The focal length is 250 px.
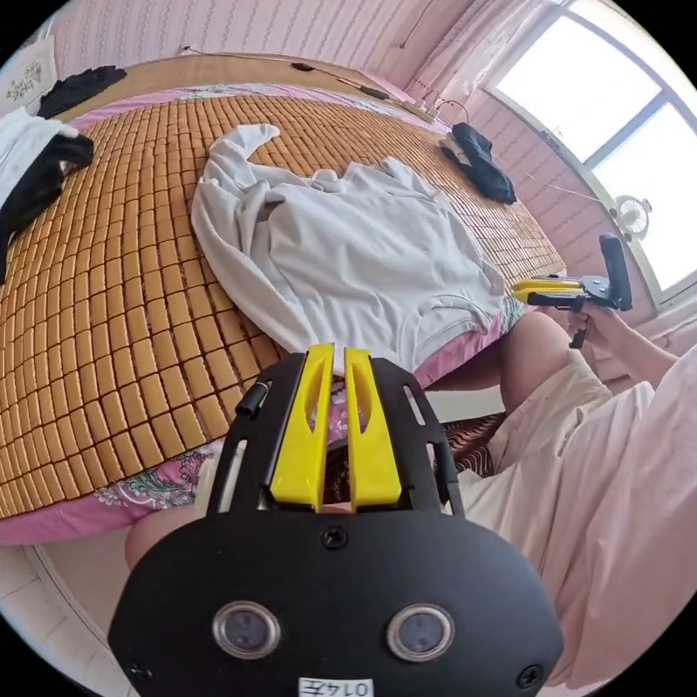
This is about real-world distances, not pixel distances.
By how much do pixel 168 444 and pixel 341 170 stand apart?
1.741 feet

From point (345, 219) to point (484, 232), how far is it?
0.426 m

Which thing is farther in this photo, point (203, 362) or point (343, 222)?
point (343, 222)

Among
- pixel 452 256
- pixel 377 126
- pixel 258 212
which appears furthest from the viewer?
pixel 377 126

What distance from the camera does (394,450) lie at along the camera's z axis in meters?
0.072

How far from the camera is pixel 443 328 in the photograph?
36.0 centimetres

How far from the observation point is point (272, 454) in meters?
0.069

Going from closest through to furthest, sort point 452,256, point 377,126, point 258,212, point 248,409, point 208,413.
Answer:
point 248,409 < point 208,413 < point 258,212 < point 452,256 < point 377,126

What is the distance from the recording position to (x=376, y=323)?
1.030 feet

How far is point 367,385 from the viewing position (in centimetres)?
9.6

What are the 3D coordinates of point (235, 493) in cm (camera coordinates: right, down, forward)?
(-3.1, 4.1, 5.7)

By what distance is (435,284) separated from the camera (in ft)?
1.250

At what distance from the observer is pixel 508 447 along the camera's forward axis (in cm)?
30.9

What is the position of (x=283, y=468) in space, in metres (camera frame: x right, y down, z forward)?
(-0.019, 0.035, 0.066)

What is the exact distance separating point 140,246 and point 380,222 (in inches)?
14.49

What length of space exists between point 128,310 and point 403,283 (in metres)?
0.361

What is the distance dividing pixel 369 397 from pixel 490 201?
3.108 ft

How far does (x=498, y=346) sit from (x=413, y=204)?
0.371m

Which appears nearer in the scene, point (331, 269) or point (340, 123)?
point (331, 269)

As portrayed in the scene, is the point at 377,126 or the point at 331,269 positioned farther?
the point at 377,126

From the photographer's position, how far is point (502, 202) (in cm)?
74.4

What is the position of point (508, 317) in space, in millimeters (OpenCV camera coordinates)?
(354, -66, 476)

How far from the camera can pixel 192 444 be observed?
7.58 inches
